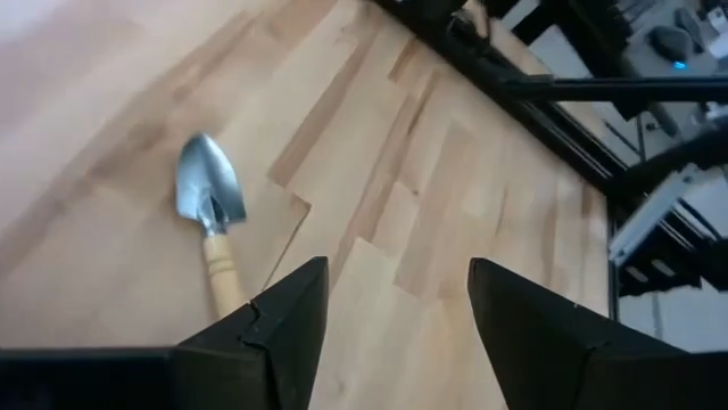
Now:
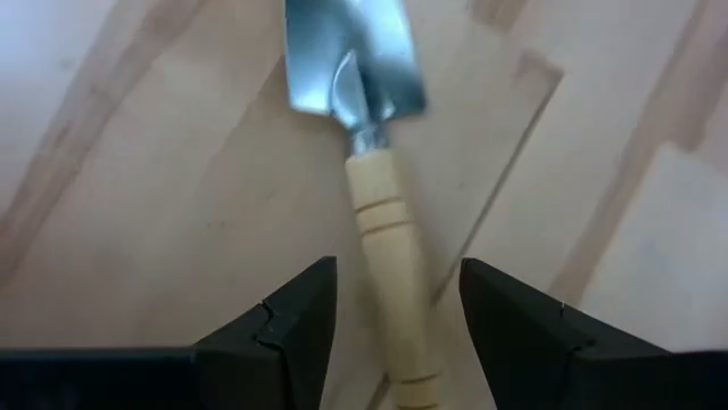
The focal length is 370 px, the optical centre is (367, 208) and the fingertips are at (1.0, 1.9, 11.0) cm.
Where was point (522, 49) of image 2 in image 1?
[291, 193]
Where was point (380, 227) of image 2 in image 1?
[221, 270]
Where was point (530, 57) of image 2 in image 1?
[295, 197]
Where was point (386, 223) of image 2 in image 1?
[224, 268]
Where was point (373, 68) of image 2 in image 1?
[222, 199]
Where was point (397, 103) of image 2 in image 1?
[231, 215]
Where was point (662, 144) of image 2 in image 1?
[357, 237]
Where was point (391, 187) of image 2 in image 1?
[226, 252]
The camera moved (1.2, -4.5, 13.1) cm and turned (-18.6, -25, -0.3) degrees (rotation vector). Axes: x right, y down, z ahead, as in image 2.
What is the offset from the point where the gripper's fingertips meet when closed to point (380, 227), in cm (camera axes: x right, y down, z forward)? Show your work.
In image 1: (221, 270)
Lens distortion: small
Without the rotation = (221, 270) rotated by (18.6, 25, 0.3) degrees = (391, 147)
Parallax in y = 147 - 227 = -80 px
Pixels from centre = 147 - 208 = -61 px
Depth = (focal length * move down - pixels from centre * move ahead) / parallax = (370 * (-4.5) - (-61) * 13.1) / (-80) = (-1665 - (-799.1)) / (-80) = -865.9 / (-80) = 10.8 cm
Right of the camera = (x - centre x) * depth / focal length = (380 - 367) * 10.8 / 370 = 0.4 cm
Down from the camera = (y - centre y) * depth / focal length = (227 - 208) * 10.8 / 370 = 0.6 cm
Offset = (right, down, depth) - fingertips = (0.4, 0.6, 10.8) - (1.0, 1.9, 11.0) = (-0.6, -1.3, -0.2) cm
Between the fingers? maybe
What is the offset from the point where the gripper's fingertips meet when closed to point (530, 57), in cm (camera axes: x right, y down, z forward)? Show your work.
In image 1: (295, 197)
Lens distortion: small
Without the rotation = (295, 197) rotated by (18.6, 25, 0.3) degrees = (462, 68)
Parallax in x = 462 - 530 = -68 px
Pixels from centre = 462 - 367 = 95 px
Depth = (focal length * move right - pixels from centre * move ahead) / parallax = (370 * 1.2 - 95 * 13.1) / (-68) = (444 - 1244.5) / (-68) = -800.5 / (-68) = 11.8 cm
Right of the camera = (x - centre x) * depth / focal length = (530 - 367) * 11.8 / 370 = 5.2 cm
Down from the camera = (y - centre y) * depth / focal length = (57 - 208) * 11.8 / 370 = -4.8 cm
Offset = (right, down, depth) - fingertips = (5.2, -4.8, 11.8) - (1.0, 1.9, 11.0) = (4.2, -6.7, 0.8) cm
Between the fingers? no
